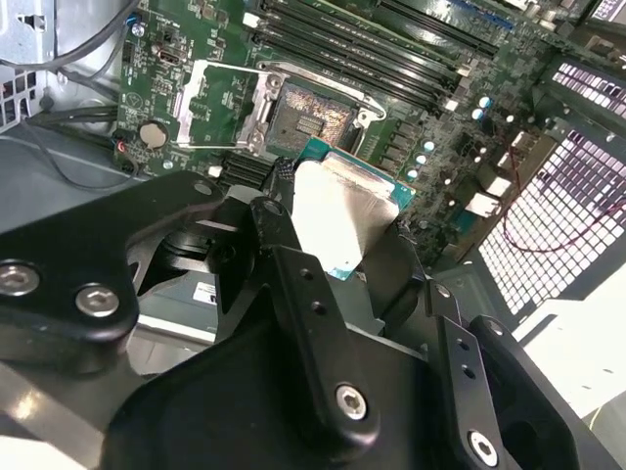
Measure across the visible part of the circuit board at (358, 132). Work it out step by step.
Physical size ≈ 32.1 cm
Opposite edges: (117, 132), (536, 132)
Apparent size = 536 - 117 = 419 px
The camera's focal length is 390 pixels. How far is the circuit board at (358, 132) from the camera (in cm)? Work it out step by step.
Distance from the camera = focal length · physical size / apparent size = 390 · 32.1 / 419 = 29.9 cm
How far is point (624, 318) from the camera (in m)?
0.44
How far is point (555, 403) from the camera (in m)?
0.09
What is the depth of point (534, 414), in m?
0.09
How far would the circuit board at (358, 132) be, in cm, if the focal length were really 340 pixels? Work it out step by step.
Distance from the camera = focal length · physical size / apparent size = 340 · 32.1 / 419 = 26.0 cm
